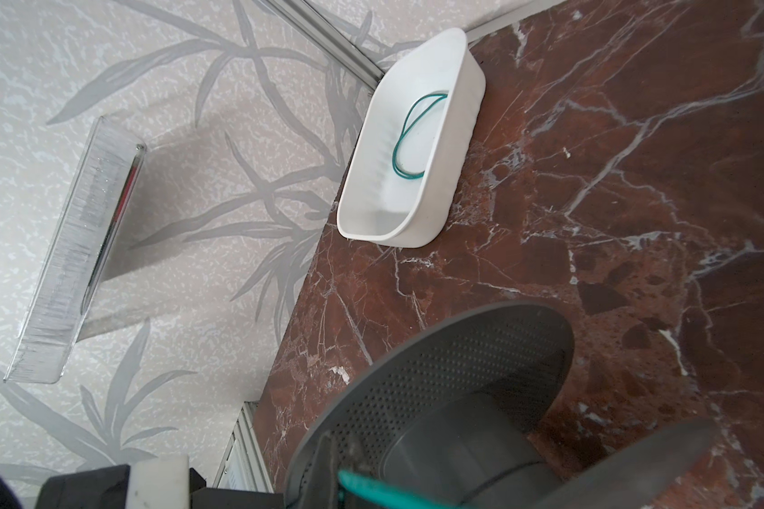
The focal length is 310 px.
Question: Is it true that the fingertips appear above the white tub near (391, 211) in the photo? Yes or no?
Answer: no

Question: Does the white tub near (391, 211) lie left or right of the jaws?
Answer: right

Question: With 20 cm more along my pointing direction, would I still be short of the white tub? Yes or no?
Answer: yes

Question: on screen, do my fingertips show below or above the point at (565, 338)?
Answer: below

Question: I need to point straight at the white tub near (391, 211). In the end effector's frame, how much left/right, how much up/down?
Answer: right: 8.6 cm and down: 4.0 cm

